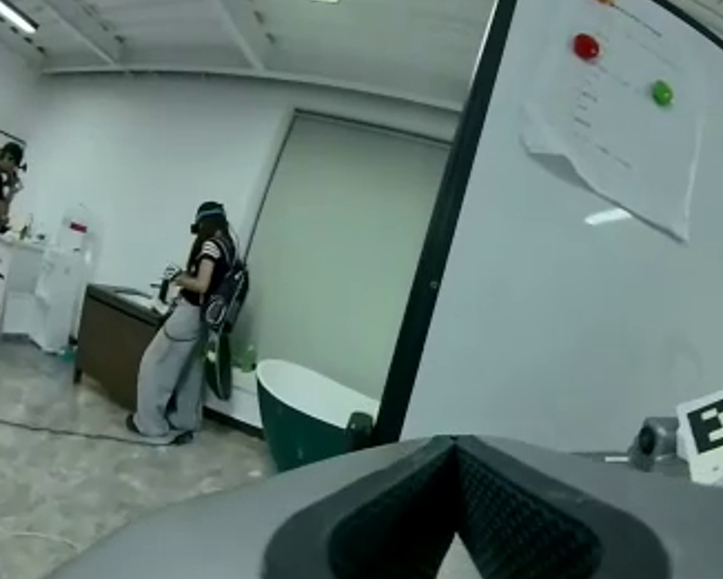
**Question:** Camera-to-spot at (353, 100) range, in meters? Return JSON.
**Answer:** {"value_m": 2.64}

**Question:** Which is at a greater distance from the camera, the spot at (471, 147) or the spot at (387, 58)? Return JSON.
**Answer:** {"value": "spot at (387, 58)"}

**Question:** Depth reading at the spot at (524, 240), in meters? Return JSON.
**Answer:** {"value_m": 0.25}

**Question:** Which one's further back, the spot at (406, 18) or the spot at (635, 134)? Return JSON.
**Answer:** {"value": "spot at (406, 18)"}

**Question:** please estimate depth for the spot at (302, 271)
In meters, please. Return JSON.
**Answer:** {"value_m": 2.66}

**Question:** I'd like to know the distance between the spot at (302, 271) and the spot at (406, 18). In meters, please. Return JSON.
**Answer:** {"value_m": 1.92}

**Question:** Give me the direct distance from the spot at (387, 58) to the spot at (524, 240). In meters, please. Return JSON.
**Answer:** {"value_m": 2.53}

